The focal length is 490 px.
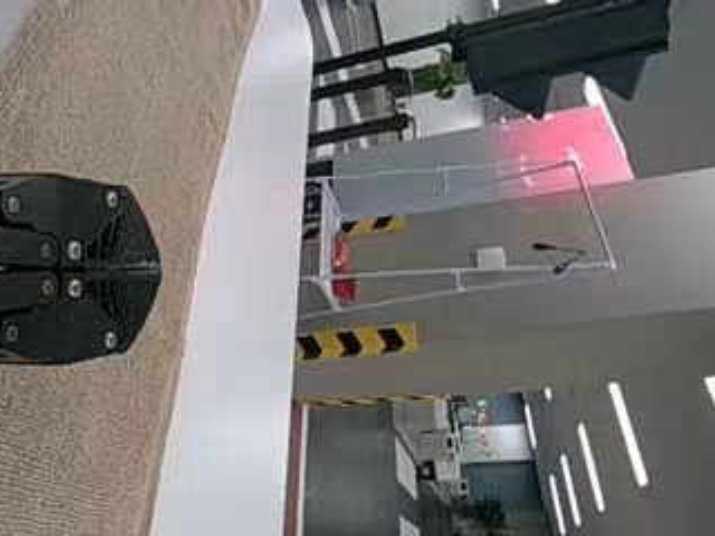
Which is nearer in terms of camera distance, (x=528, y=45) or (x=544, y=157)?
(x=528, y=45)

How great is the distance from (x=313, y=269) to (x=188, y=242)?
2131 mm

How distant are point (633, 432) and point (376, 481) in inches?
115.76

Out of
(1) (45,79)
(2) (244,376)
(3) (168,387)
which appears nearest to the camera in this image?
(1) (45,79)

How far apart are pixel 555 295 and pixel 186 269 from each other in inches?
78.82

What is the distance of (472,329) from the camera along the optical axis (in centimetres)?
209.7

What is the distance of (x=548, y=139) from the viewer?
101.75 inches

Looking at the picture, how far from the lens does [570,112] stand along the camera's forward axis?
8.645 feet

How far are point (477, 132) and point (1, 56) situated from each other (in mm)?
2713

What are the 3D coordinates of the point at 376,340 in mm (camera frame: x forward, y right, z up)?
(2182, 80, -324)

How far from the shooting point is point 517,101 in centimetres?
203.4

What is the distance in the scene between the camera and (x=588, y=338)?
2.133 m

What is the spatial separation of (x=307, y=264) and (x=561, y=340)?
122.2cm

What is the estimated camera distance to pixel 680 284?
1.985m

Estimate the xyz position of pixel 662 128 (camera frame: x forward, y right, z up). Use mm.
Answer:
(4270, 2571, 1184)

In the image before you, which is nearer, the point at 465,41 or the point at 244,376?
the point at 244,376

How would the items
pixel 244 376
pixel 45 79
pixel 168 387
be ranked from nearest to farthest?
pixel 45 79, pixel 168 387, pixel 244 376

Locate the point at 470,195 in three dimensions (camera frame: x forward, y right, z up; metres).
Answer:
(2.451, 0.553, 0.360)

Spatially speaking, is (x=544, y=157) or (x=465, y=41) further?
(x=544, y=157)

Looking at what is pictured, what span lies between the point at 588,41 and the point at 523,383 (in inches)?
63.30

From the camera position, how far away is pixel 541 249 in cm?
212.4

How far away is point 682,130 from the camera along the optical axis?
3.995 metres

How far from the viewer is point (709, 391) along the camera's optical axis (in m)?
3.770
